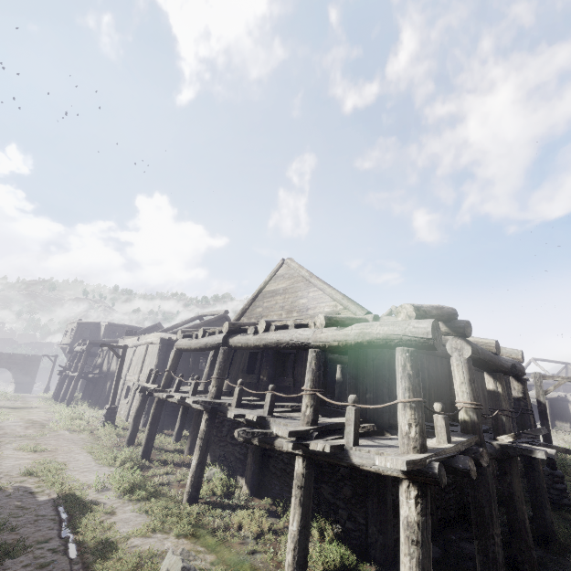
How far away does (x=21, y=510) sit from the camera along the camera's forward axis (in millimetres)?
7043

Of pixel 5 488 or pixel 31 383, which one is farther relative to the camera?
pixel 31 383

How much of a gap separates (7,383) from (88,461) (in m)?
83.2

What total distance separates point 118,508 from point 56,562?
2258 mm

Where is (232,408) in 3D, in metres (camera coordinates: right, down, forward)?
(-1.57, 3.71, 8.61)

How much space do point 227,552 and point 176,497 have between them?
3298 millimetres

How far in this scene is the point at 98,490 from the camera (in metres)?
8.34

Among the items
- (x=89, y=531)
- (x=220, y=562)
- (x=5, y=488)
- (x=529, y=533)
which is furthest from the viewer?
(x=5, y=488)

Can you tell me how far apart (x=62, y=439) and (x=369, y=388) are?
14.2 metres

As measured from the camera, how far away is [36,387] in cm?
6702

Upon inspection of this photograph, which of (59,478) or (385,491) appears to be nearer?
(385,491)

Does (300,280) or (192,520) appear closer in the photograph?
(192,520)

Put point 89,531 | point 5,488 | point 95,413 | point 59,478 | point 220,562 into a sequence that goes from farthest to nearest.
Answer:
point 95,413 → point 59,478 → point 5,488 → point 89,531 → point 220,562

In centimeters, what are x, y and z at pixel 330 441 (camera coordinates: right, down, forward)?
(91, 320, 588)

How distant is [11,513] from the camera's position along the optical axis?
6.83 meters

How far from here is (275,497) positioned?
30.2 feet

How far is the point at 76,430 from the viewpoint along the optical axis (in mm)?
15219

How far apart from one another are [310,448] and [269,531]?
153 inches

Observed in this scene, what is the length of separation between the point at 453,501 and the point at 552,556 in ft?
7.60

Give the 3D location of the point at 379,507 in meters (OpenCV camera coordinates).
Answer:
(2.21, 5.25, 6.80)

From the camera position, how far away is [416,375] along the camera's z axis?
208 inches

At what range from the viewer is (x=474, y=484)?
19.0ft

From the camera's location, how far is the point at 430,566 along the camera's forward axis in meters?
4.20
